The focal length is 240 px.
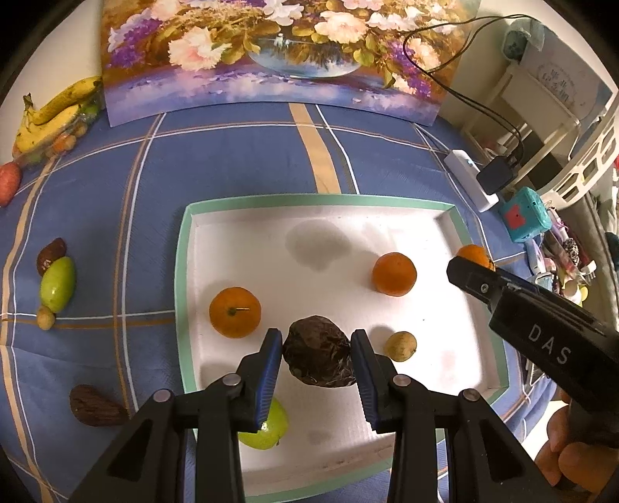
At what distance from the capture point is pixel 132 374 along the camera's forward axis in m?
0.132

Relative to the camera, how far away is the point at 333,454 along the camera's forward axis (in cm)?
14.5

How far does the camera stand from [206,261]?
0.179 meters

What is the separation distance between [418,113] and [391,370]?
1.515 feet

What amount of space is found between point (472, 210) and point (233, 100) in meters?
0.396

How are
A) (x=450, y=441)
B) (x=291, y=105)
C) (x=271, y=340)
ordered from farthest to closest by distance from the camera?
1. (x=291, y=105)
2. (x=271, y=340)
3. (x=450, y=441)

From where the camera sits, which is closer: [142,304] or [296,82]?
[142,304]

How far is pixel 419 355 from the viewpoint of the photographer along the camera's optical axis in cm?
19.2

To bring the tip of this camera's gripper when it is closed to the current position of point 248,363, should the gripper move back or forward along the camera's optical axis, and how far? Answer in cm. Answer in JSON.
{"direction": "back", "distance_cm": 4.4}

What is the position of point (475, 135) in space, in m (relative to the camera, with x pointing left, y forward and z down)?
(-0.430, 0.440, -0.361)

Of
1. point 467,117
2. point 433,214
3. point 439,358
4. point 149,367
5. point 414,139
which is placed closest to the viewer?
point 149,367

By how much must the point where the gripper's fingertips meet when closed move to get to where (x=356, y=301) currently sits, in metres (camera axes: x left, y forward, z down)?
(-0.037, 0.067, -0.010)

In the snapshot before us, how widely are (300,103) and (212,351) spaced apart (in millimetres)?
354

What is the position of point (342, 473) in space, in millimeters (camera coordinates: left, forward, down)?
(-23, 135, 158)

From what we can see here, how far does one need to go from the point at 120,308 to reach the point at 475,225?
0.428m

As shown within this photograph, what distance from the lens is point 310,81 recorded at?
0.268 metres

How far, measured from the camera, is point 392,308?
0.665ft

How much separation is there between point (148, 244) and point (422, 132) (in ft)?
1.522

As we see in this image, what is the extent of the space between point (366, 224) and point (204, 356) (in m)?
0.188

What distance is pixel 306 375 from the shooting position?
0.351 feet

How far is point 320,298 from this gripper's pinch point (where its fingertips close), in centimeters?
6.2

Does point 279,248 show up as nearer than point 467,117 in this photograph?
Yes

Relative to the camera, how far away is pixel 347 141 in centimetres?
27.5

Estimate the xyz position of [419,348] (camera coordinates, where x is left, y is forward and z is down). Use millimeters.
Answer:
(-97, 194, 70)

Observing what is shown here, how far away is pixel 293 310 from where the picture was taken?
0.182 metres

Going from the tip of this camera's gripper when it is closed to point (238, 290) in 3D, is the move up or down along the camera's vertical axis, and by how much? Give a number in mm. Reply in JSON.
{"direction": "up", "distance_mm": 22}
